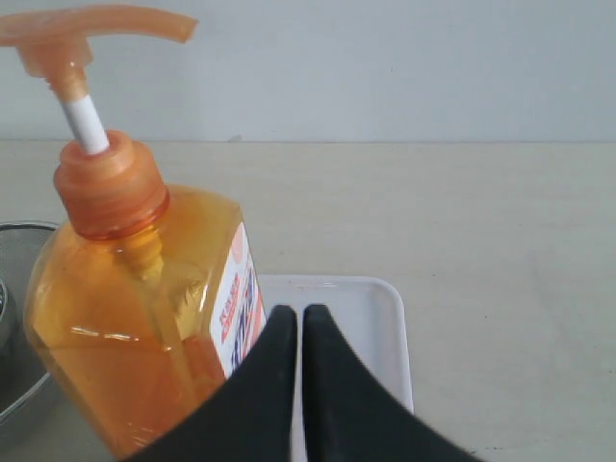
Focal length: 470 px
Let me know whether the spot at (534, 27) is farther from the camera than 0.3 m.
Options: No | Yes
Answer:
Yes
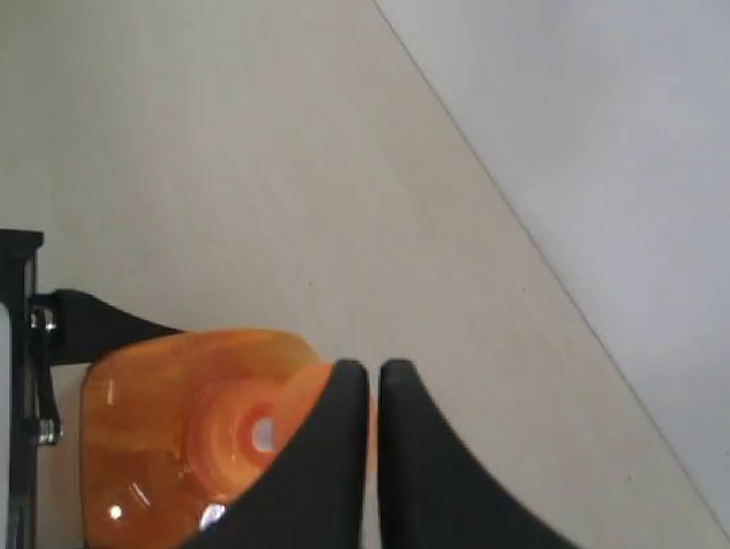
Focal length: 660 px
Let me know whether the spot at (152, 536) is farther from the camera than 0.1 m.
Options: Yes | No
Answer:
Yes
